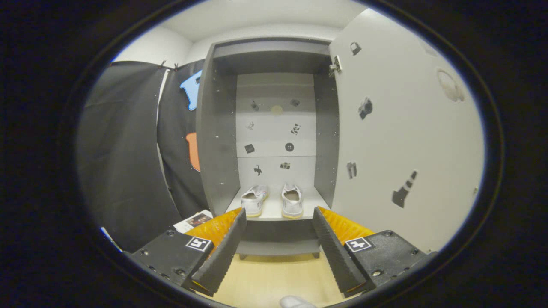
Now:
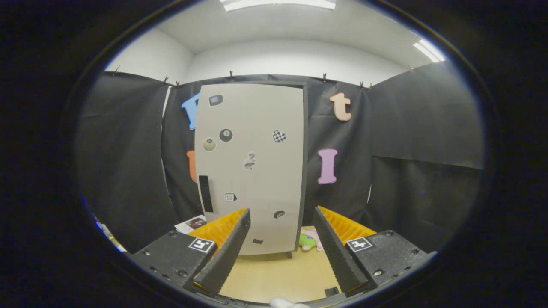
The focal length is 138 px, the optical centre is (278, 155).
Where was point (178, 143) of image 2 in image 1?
[176, 128]
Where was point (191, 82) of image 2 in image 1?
[190, 62]
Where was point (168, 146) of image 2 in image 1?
[164, 133]
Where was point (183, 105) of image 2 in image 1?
[182, 85]
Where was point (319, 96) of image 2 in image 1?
hidden
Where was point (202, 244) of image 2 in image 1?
on the gripper
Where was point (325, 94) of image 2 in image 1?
hidden
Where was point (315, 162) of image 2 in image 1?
hidden
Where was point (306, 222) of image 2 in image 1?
hidden
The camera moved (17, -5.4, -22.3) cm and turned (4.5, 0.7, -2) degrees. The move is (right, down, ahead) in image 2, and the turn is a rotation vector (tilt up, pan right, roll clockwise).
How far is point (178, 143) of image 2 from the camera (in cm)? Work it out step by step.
Same point in image 1: (176, 128)
Lens distortion: too large to triangulate
Estimated depth: about 96.3 cm
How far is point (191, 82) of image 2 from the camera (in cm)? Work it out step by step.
Same point in image 1: (190, 62)
Lens distortion: too large to triangulate
Estimated depth: about 96.2 cm
